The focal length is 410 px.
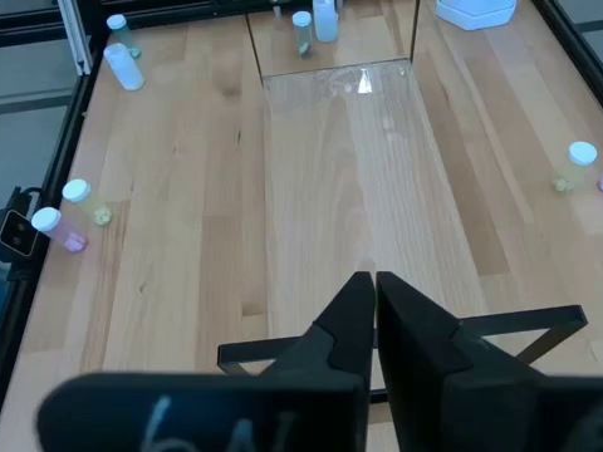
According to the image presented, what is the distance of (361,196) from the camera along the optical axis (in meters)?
0.429

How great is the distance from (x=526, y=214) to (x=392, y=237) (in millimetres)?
170

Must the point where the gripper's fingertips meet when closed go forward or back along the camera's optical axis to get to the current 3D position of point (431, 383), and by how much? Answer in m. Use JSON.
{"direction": "back", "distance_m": 0.044}

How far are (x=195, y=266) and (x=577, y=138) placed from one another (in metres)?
0.490

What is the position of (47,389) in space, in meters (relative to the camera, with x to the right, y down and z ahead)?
(-0.248, 0.161, 0.416)

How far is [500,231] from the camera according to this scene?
0.432 meters

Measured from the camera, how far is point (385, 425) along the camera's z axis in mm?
351

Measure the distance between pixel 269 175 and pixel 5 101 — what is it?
2.014 meters

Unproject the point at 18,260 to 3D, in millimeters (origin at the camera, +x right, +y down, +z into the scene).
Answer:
(-318, 39, 481)

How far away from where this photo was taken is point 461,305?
35.2 centimetres

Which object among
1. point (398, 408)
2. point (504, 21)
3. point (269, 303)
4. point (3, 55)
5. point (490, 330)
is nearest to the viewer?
point (398, 408)

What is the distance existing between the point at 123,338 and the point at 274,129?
28.4cm

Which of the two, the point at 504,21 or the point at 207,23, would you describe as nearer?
the point at 504,21

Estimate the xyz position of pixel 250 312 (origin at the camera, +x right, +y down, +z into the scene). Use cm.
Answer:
(-5.1, 8.8, 42.5)

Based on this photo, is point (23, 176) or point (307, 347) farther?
point (23, 176)

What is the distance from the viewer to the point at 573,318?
0.209 metres

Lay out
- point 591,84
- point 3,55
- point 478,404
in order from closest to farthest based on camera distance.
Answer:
point 478,404
point 591,84
point 3,55

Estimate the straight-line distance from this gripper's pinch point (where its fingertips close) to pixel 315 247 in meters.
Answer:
0.296

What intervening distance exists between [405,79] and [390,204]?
0.637 ft

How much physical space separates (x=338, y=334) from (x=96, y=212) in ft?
1.671

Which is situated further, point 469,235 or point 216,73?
point 216,73

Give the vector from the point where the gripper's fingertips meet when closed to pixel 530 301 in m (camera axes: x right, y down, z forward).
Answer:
(0.209, 0.058, 0.280)

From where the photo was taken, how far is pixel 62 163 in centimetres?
57.5

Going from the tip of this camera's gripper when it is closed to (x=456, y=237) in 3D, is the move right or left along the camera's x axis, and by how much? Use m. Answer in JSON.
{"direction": "right", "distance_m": 0.133}

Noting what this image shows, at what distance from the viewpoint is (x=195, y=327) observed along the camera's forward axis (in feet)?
1.399

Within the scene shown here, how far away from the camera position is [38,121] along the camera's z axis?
1.829 metres

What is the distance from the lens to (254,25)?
0.694m
